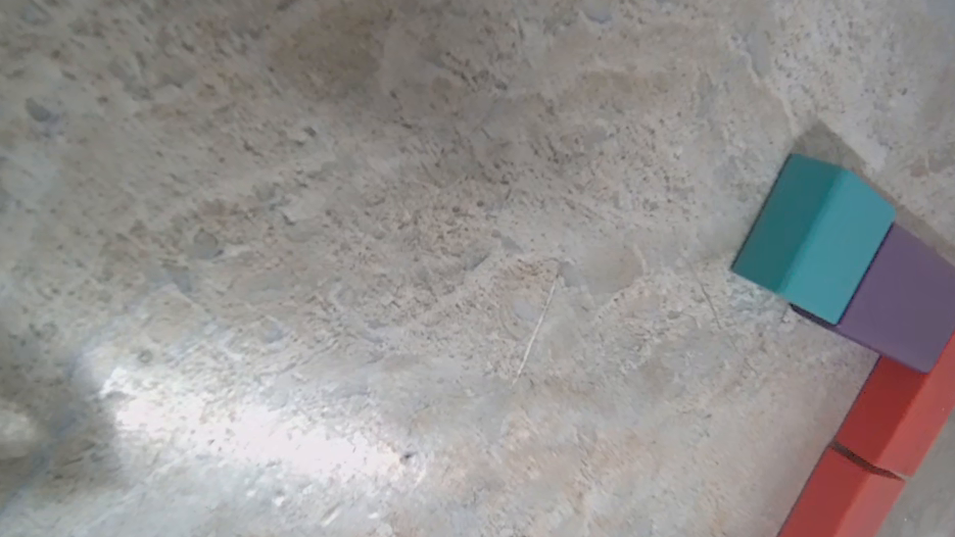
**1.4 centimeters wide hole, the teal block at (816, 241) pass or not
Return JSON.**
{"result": false}

